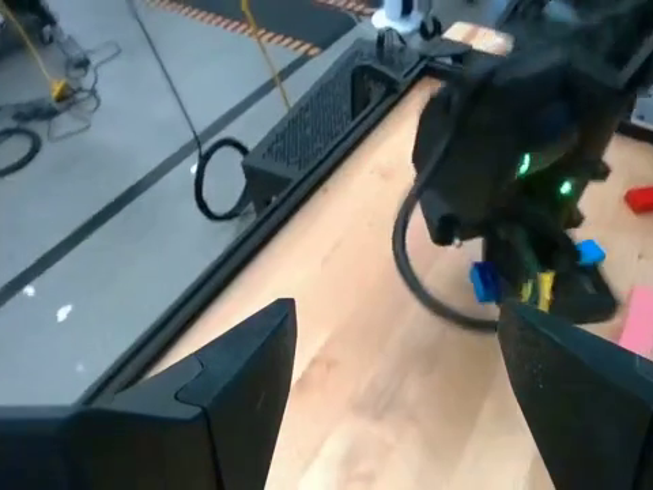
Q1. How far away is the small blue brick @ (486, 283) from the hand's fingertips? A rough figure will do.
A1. approx. 246 mm

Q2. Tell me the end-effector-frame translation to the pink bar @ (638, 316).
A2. 237 mm right; 132 mm down; 247 mm forward

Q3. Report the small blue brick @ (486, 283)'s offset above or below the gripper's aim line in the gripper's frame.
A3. 85 mm down

